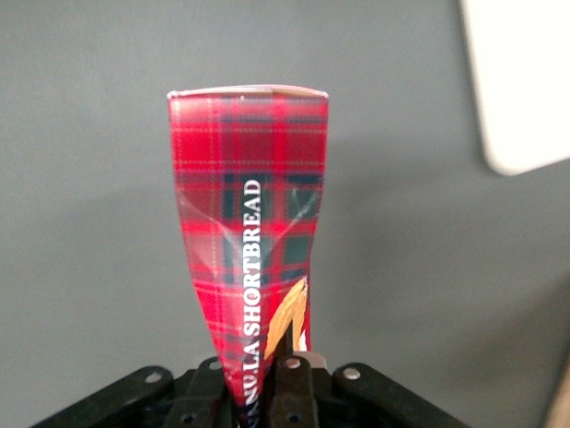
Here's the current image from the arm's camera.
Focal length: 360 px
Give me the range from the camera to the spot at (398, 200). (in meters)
0.399
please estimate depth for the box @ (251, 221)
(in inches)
3.6
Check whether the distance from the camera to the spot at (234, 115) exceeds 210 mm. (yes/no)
no
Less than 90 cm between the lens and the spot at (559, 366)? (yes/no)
yes
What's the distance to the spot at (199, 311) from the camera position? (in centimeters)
42.3
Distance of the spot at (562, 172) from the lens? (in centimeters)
40.1
